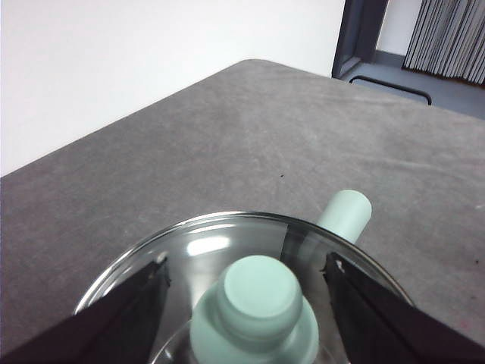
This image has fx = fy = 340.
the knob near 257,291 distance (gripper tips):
1 centimeter
